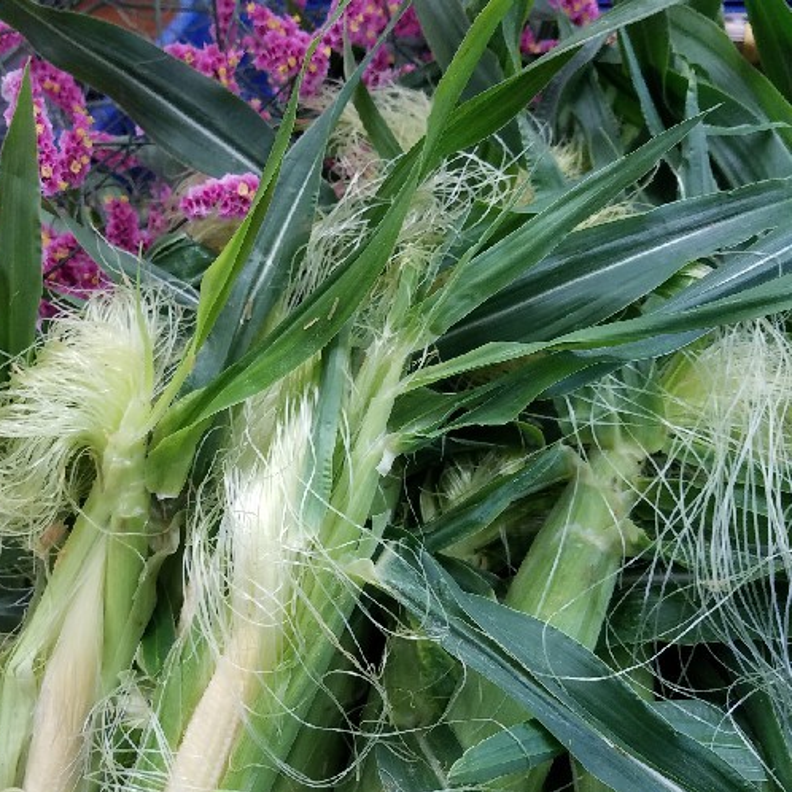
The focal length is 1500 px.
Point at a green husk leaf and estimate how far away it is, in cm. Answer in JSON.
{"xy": [275, 240], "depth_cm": 47.4}
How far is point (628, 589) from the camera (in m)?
0.46
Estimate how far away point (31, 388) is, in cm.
45.0
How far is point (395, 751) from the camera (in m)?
0.42
